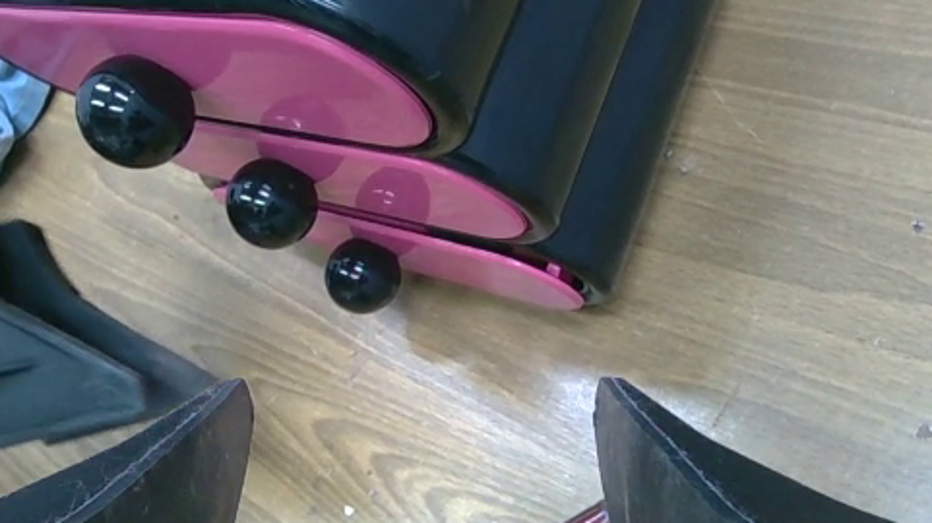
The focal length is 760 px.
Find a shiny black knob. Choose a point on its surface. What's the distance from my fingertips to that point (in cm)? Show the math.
Where the fingertips would meet: at (419, 397), depth ≈ 14.9 cm
Shiny black knob: at (132, 107), depth ≈ 19.9 cm
Forward = object depth − fingertip depth = 19.9 − 14.9 = 5.0 cm
Right of the fingertips ≈ -7.8 cm
Down from the fingertips ≈ -6.9 cm
Straight-line distance = √(forward² + right² + down²) = √(5.0² + (-7.8)² + (-6.9)²) = 11.6 cm
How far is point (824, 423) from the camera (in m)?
0.24
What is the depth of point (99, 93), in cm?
19.9
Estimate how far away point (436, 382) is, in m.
0.31
